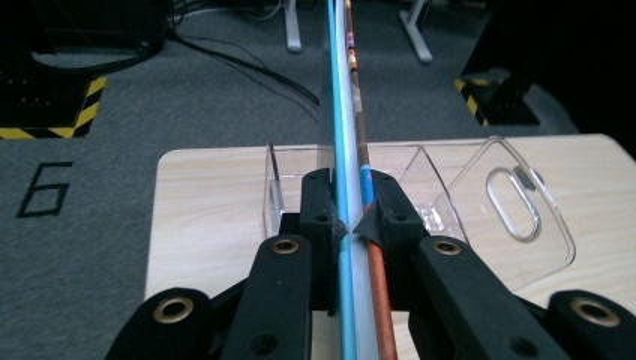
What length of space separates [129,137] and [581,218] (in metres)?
1.319

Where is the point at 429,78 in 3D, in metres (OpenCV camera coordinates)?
(0.615, -0.560, 1.791)

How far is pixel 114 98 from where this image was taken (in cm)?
129.5

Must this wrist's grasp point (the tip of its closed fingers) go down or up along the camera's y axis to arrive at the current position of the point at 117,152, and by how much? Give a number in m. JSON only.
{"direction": "up", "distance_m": 0.107}

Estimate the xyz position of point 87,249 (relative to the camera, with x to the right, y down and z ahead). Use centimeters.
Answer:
(-66.7, 20.1, 93.5)

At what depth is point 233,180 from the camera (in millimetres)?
422

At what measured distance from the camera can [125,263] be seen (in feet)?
3.050

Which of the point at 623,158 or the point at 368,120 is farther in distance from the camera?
the point at 368,120

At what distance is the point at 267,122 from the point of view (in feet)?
4.511

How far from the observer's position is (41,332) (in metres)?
0.801

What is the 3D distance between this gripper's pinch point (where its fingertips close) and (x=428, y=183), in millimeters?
294

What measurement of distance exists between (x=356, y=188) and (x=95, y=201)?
1.182 meters

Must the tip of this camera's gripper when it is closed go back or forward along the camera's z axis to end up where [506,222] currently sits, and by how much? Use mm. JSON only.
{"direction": "forward", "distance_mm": 220}

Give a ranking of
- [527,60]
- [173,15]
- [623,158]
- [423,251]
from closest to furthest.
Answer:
[423,251], [623,158], [527,60], [173,15]

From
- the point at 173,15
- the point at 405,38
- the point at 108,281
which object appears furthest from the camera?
the point at 405,38

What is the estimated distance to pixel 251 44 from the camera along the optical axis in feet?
5.508

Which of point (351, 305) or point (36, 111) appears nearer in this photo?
point (351, 305)

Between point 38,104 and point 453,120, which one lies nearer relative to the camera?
point 38,104

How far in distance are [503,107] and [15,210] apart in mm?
2059

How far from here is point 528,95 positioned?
1839 mm

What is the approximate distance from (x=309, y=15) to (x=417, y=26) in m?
0.708

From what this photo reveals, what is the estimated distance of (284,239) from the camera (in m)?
0.076

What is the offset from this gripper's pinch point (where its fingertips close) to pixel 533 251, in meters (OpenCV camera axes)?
(0.193, 0.059, 0.191)

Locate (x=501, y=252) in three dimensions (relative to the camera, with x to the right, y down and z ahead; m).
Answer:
(0.241, 0.095, 0.426)

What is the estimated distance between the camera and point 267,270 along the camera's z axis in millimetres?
65

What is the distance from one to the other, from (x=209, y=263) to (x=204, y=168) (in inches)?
5.14

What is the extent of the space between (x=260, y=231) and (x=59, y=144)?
3.710ft
